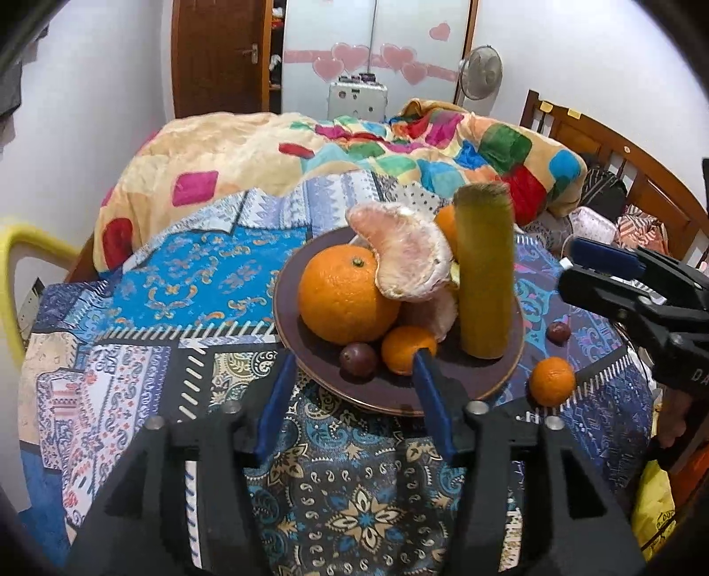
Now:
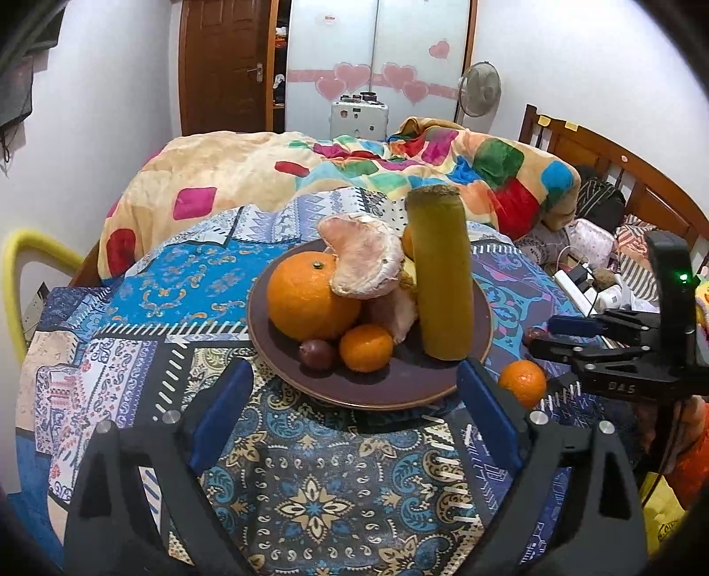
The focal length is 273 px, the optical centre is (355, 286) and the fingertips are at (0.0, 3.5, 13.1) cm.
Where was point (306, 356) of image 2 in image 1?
[350, 362]
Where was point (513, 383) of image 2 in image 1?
[547, 380]
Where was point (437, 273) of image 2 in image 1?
[483, 271]
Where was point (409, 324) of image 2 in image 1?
[450, 323]
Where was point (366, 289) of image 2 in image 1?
[420, 293]
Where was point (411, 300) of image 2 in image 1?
[453, 298]
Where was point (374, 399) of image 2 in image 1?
[420, 402]
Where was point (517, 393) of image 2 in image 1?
[550, 390]
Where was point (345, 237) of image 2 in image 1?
[383, 230]
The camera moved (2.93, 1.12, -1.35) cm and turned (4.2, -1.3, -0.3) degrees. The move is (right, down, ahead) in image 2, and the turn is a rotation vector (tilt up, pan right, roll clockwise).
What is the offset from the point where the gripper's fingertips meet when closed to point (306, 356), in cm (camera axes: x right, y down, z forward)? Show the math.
Same point in image 1: (350, 362)
Lens distortion: small
Corrected for the turn = (350, 362) rotated by (-4.2, 1.3, 0.3) degrees = (356, 384)
Disparity in x = 356 - 306 = 50 px
Pixels from centre = 356 - 355 = 1 px
Depth = (focal length * move right - pixels from centre * move ahead) / disparity = (273 * 2.93 - 1 * (-1.35)) / 50 = (799.89 - (-1.35)) / 50 = 801.24 / 50 = 16.0 cm
Right of the camera ~ -3.0 cm
Down from the camera ~ 4.3 cm
From the fingertips = (right, down, depth) - fingertips = (-3.0, 4.3, 16.0) - (0.0, 3.5, 13.1) = (-3.0, 0.8, 2.9) cm
Between the fingers? no
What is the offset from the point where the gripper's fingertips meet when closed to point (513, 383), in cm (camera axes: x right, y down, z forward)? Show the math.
Same point in image 1: (547, 380)
Lens distortion: too large to triangulate
Depth by eye ~ 14.7 cm
Right of the camera ~ 10.2 cm
Down from the camera ~ 6.3 cm
From the fingertips = (right, down, depth) - fingertips = (10.2, 6.3, 14.7) - (0.0, 3.5, 13.1) = (10.2, 2.8, 1.6) cm
Between the fingers? no
